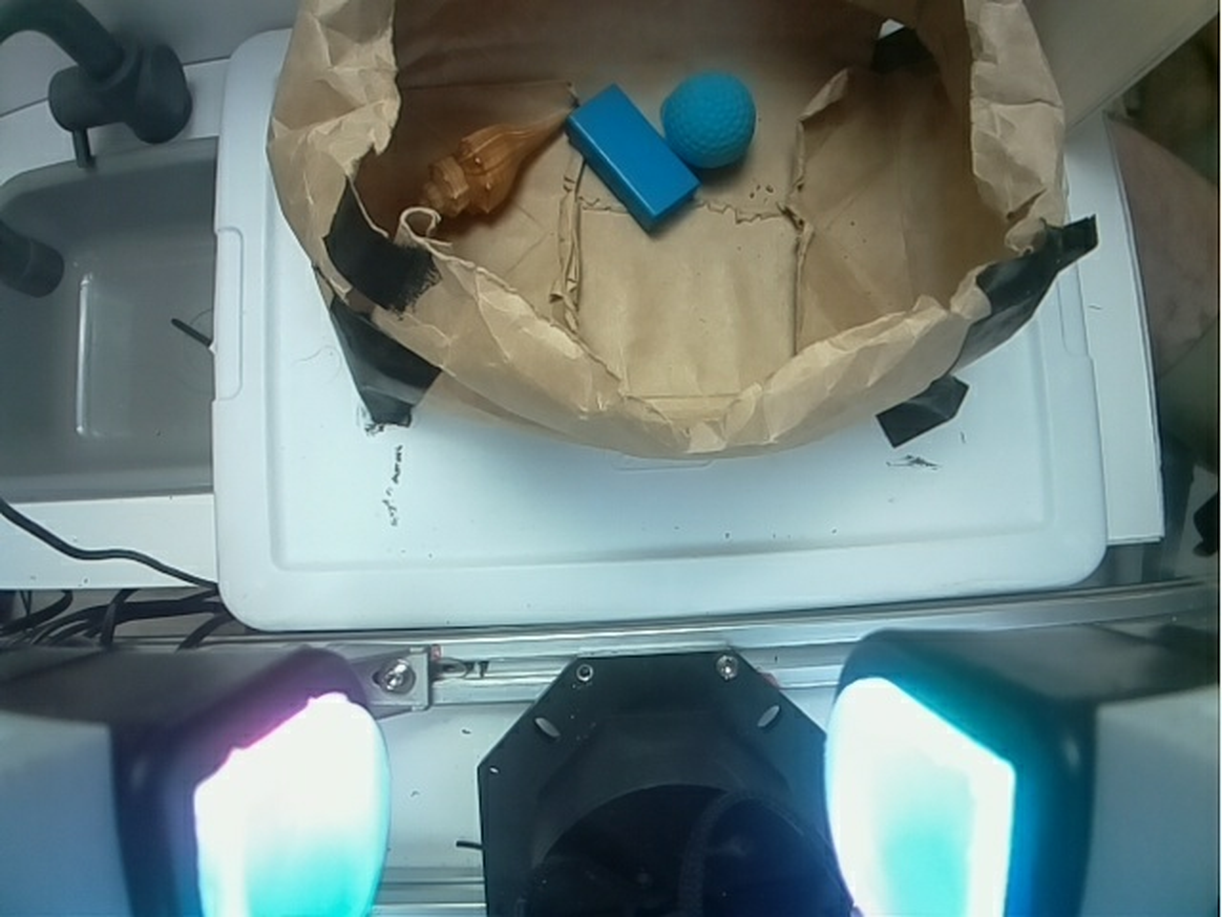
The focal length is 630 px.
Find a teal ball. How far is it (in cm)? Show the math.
Pixel: (707, 119)
Edge pixels: (708, 71), (708, 170)
Size in pixels = 170 − 71 = 99 px
Physical size ≈ 4.0 cm
Distance from the camera = focal length × physical size ÷ size in pixels = 630 × 4.0 ÷ 99 = 25.5 cm
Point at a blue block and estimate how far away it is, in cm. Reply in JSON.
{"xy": [631, 155], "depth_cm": 27.4}
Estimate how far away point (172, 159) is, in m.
0.310
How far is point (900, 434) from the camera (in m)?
0.269
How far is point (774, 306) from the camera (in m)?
0.286
